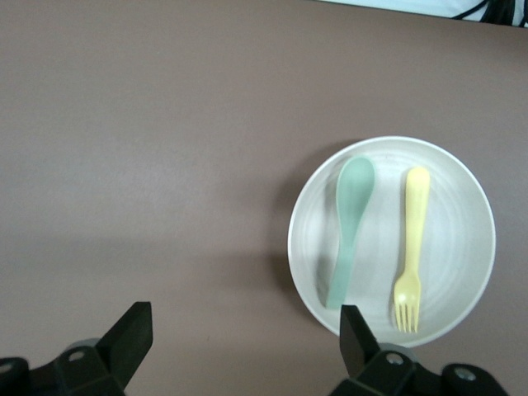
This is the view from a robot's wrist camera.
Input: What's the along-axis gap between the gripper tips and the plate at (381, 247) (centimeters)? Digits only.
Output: 16.1
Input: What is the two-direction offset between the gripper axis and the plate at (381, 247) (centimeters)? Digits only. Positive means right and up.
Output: [12.7, 0.1]
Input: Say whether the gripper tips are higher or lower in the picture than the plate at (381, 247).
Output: lower
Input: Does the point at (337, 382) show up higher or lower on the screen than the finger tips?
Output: lower
